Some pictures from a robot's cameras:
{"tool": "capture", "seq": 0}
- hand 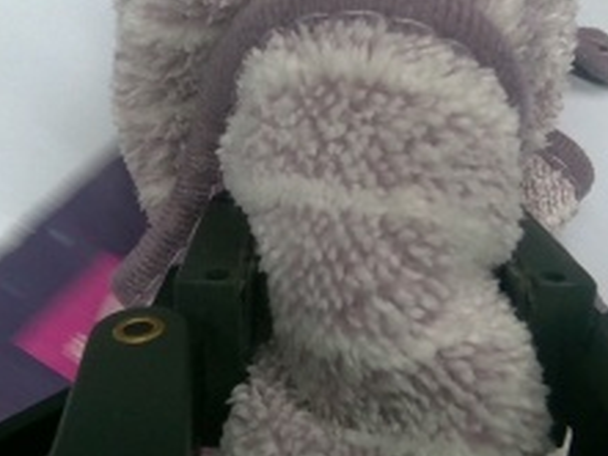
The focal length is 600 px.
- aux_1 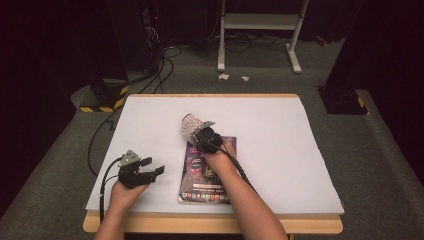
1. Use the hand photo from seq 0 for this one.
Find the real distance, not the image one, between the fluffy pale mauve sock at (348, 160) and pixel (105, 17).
About 11.5 cm.
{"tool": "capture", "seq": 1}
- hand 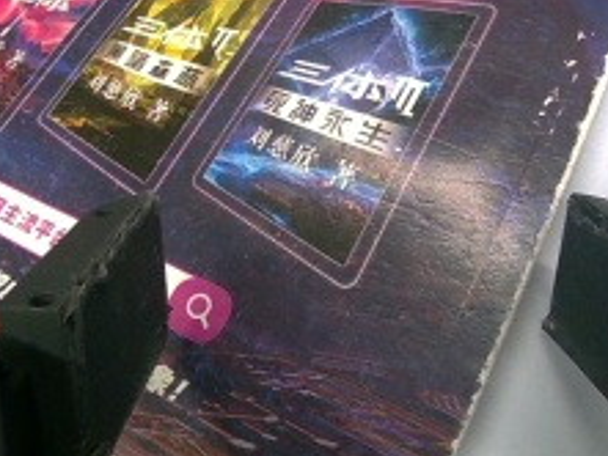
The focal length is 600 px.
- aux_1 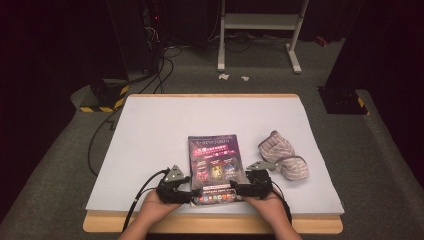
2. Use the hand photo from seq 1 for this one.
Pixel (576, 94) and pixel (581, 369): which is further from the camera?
Pixel (576, 94).
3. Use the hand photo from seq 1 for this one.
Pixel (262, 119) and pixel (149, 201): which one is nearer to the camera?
Pixel (149, 201).
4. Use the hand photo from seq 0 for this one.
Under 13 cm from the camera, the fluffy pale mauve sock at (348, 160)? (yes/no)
Yes.
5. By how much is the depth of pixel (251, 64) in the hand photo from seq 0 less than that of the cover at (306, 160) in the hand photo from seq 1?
4.6 cm.
